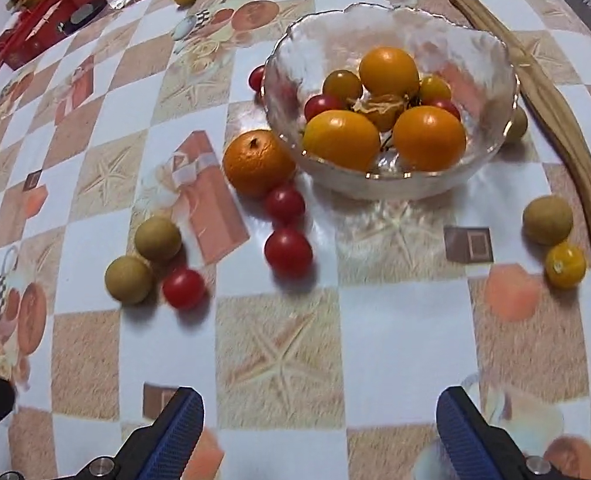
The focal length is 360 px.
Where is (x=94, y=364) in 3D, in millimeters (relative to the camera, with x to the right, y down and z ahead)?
(-123, 69, 183)

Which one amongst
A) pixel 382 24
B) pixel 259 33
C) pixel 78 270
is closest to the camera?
pixel 382 24

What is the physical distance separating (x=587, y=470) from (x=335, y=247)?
0.177 meters

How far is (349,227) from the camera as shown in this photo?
0.590 ft

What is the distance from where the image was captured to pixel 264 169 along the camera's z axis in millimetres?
174

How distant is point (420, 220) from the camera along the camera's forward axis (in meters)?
0.174

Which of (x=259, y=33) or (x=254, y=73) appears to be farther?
(x=259, y=33)

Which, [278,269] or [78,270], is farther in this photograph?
[78,270]

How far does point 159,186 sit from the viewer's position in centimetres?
21.8

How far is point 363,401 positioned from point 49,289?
0.722ft

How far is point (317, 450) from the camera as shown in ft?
0.466

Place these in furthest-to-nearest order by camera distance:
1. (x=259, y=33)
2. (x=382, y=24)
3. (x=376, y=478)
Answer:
(x=259, y=33) > (x=382, y=24) > (x=376, y=478)

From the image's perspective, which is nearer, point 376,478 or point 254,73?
point 376,478

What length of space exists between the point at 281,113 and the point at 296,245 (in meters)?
0.069

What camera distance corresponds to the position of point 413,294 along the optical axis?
161 mm

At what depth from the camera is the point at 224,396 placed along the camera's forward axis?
16.1 centimetres

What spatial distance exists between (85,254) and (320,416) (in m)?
0.181

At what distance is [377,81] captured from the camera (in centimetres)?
18.1

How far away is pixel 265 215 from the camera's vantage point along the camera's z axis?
192mm

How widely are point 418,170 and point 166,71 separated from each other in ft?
0.730

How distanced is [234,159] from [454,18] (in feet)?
0.711

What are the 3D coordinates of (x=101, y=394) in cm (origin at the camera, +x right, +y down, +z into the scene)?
(-11.6, 8.5, 17.5)

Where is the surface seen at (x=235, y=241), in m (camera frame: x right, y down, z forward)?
(-0.031, 0.001, 0.190)
